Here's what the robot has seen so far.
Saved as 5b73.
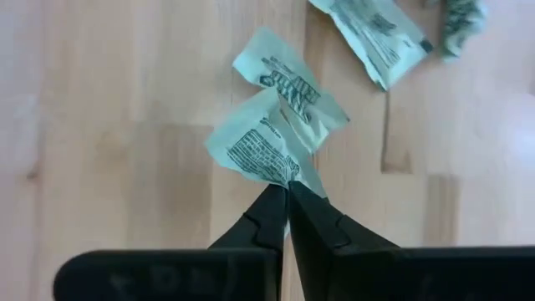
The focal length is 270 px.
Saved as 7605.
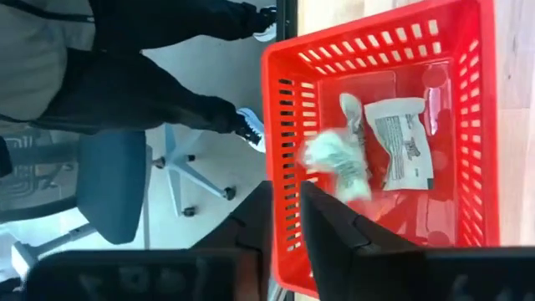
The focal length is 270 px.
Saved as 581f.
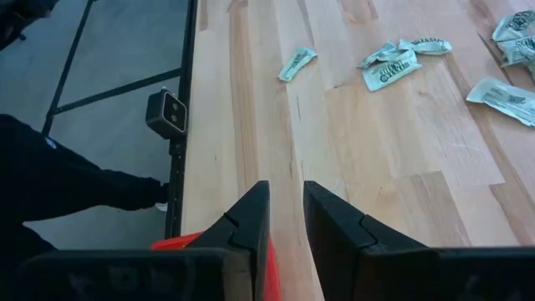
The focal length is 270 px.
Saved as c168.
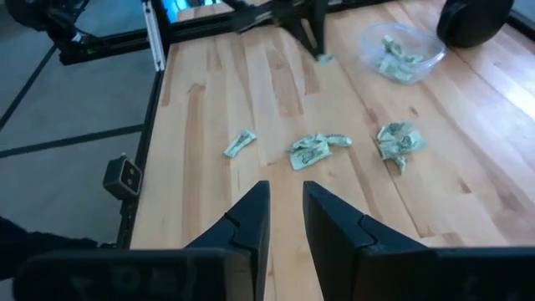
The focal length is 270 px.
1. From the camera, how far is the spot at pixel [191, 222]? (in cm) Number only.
37.0
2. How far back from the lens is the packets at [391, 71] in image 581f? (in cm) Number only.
30.5
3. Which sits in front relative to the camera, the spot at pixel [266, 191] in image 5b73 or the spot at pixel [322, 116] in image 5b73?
spot at pixel [266, 191] in image 5b73
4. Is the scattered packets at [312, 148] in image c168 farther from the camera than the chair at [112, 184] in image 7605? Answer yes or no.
no
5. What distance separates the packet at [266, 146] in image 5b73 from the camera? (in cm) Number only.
13.0
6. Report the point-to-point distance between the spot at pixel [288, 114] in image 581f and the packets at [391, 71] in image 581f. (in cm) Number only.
12.6
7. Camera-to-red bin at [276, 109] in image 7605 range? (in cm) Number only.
17.3
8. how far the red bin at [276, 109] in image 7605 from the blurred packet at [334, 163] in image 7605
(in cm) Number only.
5.7
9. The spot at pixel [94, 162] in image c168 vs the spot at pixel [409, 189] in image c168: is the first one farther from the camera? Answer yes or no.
yes
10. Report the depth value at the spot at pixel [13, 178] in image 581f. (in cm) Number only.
62.5
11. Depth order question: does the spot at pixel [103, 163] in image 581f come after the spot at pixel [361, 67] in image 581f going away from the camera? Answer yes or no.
yes
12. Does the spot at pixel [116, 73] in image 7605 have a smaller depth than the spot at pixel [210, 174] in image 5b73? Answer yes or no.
no
